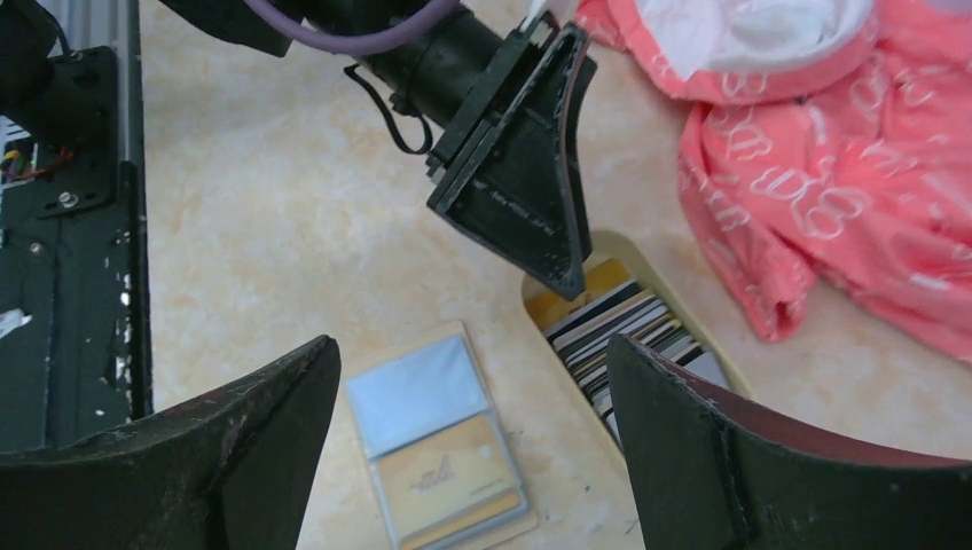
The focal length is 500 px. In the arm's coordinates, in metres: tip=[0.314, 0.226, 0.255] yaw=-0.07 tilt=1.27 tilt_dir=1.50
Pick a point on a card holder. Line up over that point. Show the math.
Card holder: pixel (451, 492)
Going straight down, the gripper lands at: (480, 429)
Error right in the image ≈ -0.020 m
Error up in the image ≈ -0.043 m
Image right, in the arm's axes = (cos(yaw), sin(yaw)) = (cos(-0.07), sin(-0.07)) = (0.998, -0.070)
Image up, in the arm's axes = (-sin(yaw), cos(yaw)) = (0.070, 0.998)
Move = error right × image right + error up × image up = -0.020 × (0.998, -0.070) + (-0.043) × (0.070, 0.998) = (-0.023, -0.042) m
Goal = tip + move = (0.314, 0.226) + (-0.023, -0.042) = (0.291, 0.184) m
Distance to move = √((-0.023)² + (-0.042)²) = 0.048 m
Lined up before the move (within 0.02 m)? 0.048 ≥ 0.02, so no
